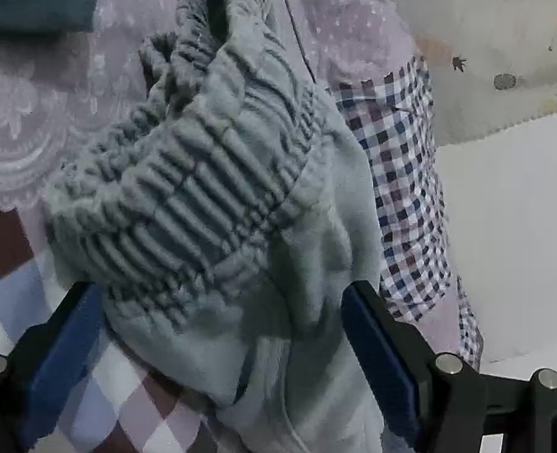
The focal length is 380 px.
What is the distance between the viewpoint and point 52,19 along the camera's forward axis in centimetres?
10.1

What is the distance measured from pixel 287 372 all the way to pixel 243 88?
11.7cm

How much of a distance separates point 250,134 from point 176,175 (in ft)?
0.08

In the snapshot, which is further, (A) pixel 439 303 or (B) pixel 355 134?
(A) pixel 439 303

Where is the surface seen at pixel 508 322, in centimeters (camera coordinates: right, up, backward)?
(107.6, -46.1, -149.0)

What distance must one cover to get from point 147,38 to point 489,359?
197.9cm

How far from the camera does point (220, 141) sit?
106 millimetres

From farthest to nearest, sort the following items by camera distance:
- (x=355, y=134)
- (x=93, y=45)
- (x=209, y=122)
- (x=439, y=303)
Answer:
(x=439, y=303) > (x=355, y=134) > (x=93, y=45) > (x=209, y=122)

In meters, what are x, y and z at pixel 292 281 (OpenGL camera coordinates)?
(0.005, -0.019, -0.132)

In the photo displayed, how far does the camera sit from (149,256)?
0.380 feet

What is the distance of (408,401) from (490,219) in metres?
1.49

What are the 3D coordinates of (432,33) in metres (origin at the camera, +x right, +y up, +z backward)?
(0.546, 0.620, -1.087)

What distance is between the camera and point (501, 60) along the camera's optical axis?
1.07m

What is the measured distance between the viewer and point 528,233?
131.0 cm

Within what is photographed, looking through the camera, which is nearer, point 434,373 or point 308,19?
point 434,373

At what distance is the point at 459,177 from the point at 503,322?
2.465 ft

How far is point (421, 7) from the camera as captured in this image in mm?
1054

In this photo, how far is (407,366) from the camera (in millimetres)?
81

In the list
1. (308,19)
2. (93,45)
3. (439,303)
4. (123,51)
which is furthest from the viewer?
(439,303)

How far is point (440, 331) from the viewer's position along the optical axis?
1022 millimetres

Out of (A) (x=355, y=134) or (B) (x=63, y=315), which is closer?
(B) (x=63, y=315)

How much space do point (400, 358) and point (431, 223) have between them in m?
0.93

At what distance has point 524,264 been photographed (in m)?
1.36
